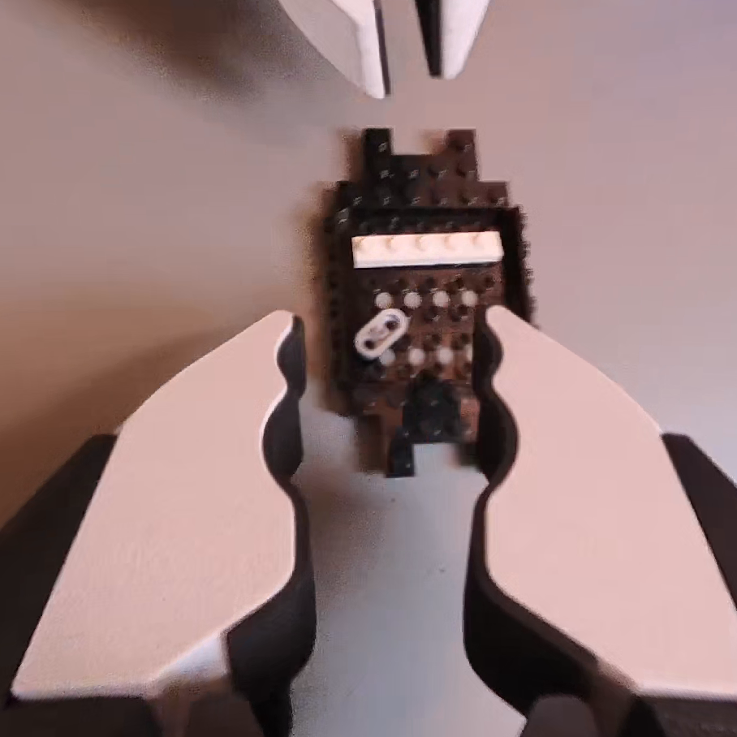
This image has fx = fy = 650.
### Measure how much further back the spot at pixel 663,299 is relative to the spot at pixel 729,704.
~12.7 cm

### Measure how much further back the spot at pixel 330,441 is relative to the spot at pixel 598,705.
~10.8 cm

### Measure how much further back the spot at pixel 604,49 is relative to the spot at pixel 459,652.
~3.7 cm

### What's the depth to the little white oval link near 381,333?
~17.2 cm

### Checking: how far is the white studded strip near 426,250 from my camera right now?
~17.7 cm

### Checking: how far is the spot at pixel 164,135 from my camera right now?
~18.4 cm

### how far the white studded strip near 426,250 from the little white oval link near 381,333
~2.6 cm

